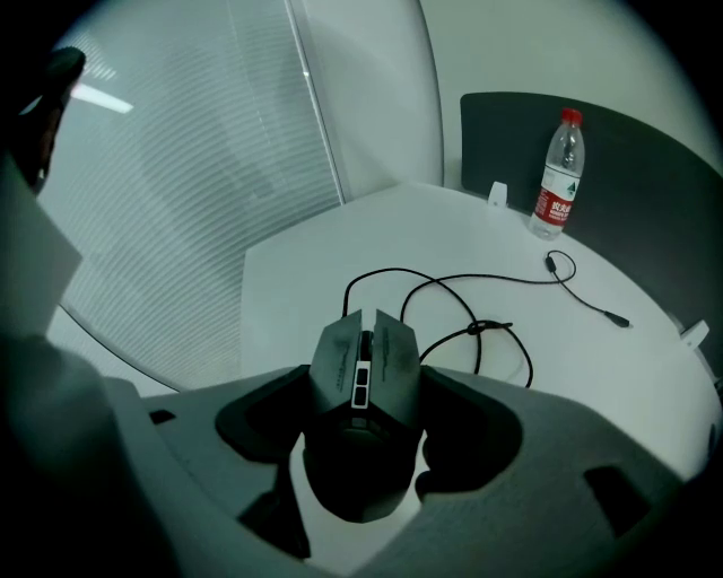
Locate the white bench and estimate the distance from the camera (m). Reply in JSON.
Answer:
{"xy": [338, 254], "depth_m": 0.284}

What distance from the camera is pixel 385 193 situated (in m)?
0.46

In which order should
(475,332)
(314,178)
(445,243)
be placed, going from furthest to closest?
(314,178)
(445,243)
(475,332)

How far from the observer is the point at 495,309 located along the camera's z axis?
15.3cm

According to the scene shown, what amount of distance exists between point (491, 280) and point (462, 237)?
0.323 feet

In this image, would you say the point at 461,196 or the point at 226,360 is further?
the point at 226,360

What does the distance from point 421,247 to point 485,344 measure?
162 mm

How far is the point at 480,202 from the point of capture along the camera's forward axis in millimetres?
321

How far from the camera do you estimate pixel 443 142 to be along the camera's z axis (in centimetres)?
47.6

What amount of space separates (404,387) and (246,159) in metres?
0.55

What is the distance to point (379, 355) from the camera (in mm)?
99

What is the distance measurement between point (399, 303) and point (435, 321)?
0.04m

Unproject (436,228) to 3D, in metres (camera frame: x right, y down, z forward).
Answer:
(0.131, -0.100, 0.278)

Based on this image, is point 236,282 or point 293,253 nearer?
point 293,253

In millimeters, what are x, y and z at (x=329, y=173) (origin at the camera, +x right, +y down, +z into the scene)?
(-96, -327, 442)

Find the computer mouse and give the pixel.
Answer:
(365, 362)

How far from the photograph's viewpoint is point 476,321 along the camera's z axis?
5.87 inches

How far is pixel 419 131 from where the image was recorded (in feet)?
1.41

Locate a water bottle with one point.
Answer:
[555, 174]

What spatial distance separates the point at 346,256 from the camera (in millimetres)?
275
